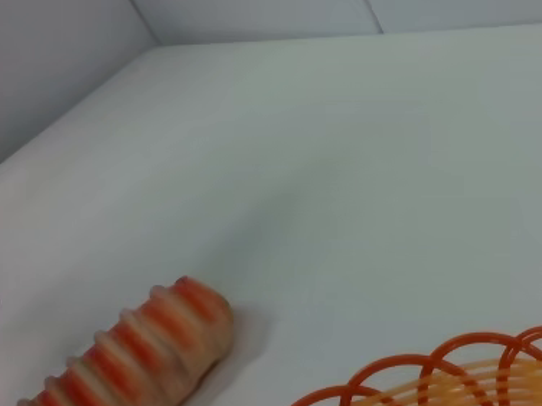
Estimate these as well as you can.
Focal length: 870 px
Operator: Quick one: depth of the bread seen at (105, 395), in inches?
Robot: about 17.0 inches
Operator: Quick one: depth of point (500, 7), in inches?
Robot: about 24.4 inches
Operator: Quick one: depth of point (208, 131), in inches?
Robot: about 30.3 inches
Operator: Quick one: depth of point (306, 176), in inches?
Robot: about 23.5 inches
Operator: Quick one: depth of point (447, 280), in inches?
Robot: about 16.4 inches
